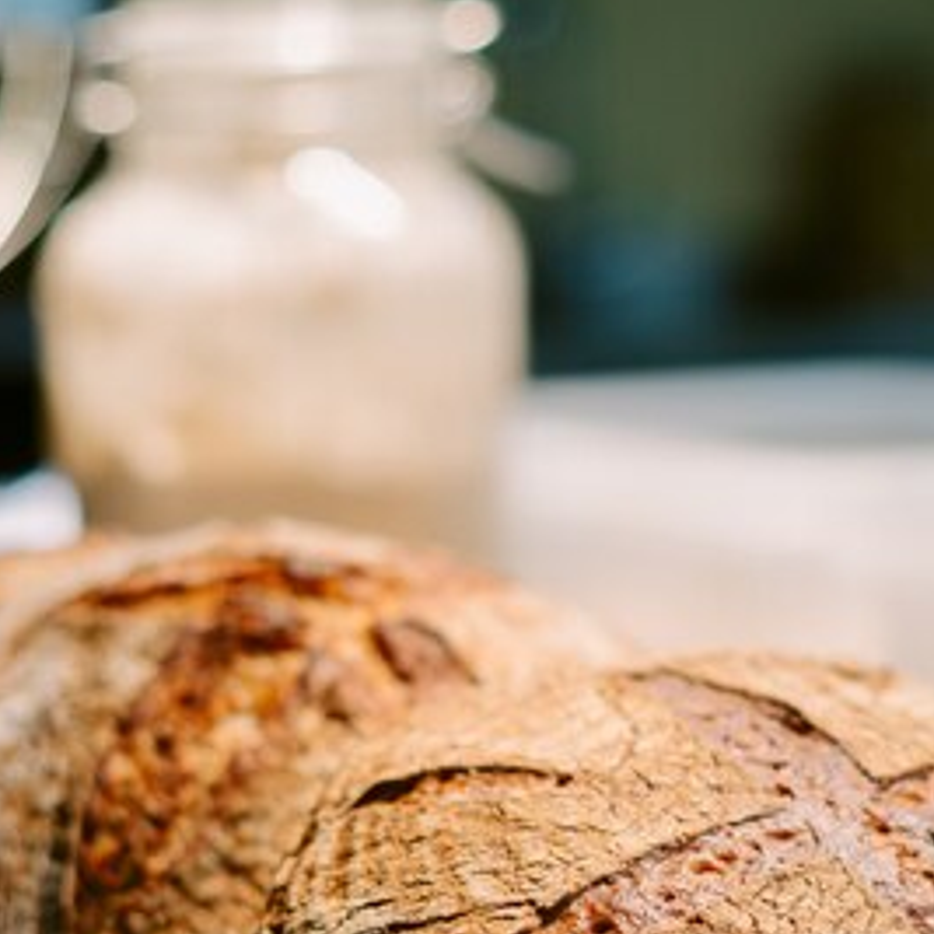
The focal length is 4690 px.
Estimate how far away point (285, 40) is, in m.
1.243
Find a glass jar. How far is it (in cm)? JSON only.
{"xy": [288, 267], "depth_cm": 123.5}
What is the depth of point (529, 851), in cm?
90.1
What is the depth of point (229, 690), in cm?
99.3
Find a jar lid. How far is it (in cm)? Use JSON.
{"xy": [292, 29], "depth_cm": 124.3}
